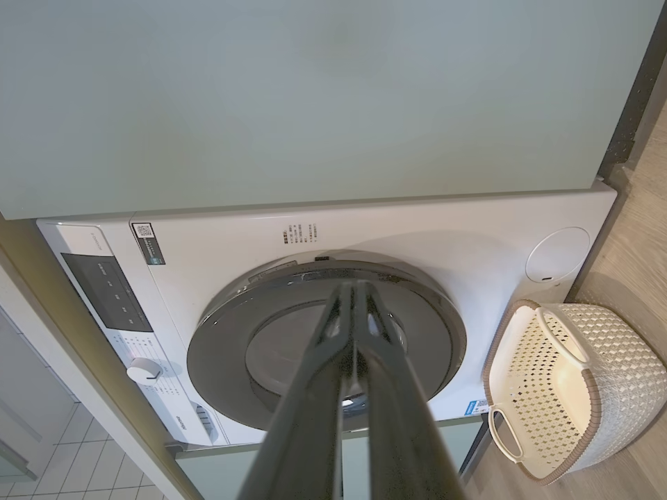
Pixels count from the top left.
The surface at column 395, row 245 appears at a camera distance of 49.1 cm.
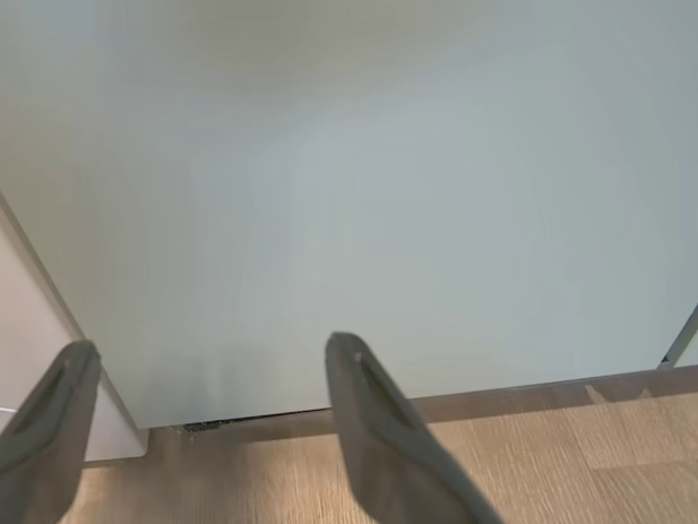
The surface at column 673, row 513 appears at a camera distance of 49.5 cm.
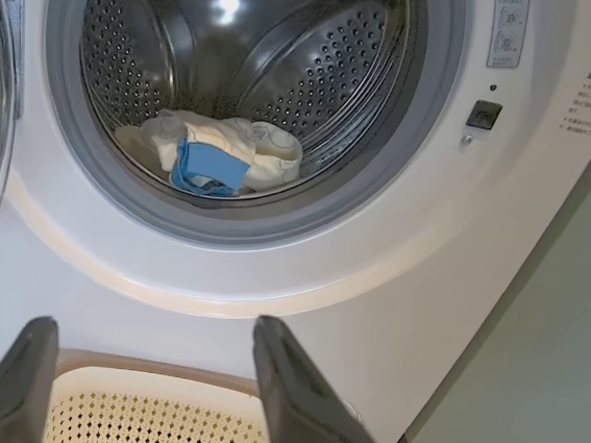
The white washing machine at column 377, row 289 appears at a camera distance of 54.1 cm.
